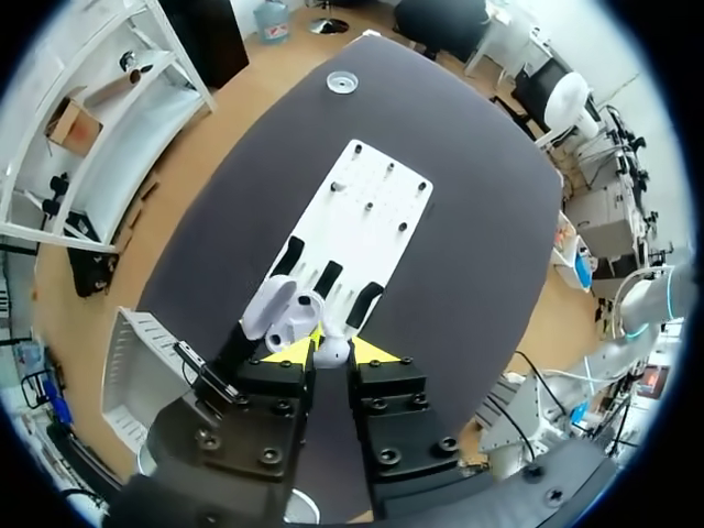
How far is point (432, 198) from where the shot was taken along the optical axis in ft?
1.190

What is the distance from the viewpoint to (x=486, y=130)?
392 millimetres

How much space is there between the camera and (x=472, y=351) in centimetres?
34.5

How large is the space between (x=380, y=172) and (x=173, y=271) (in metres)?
0.386

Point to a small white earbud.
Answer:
(330,353)

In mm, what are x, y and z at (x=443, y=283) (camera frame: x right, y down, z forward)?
(172, 43, 351)

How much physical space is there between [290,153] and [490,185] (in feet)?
1.254

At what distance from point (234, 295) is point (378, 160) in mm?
315

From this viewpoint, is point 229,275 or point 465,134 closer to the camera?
point 229,275

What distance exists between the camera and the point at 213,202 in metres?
0.340

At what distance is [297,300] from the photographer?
149mm

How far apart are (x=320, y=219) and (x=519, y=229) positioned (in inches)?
15.95

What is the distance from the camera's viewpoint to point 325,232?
340mm

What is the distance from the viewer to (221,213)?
0.339 metres

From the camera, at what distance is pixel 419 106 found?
383 mm

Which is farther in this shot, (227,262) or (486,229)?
(486,229)

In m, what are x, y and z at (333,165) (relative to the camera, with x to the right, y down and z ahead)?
(-0.007, -0.148, 0.357)
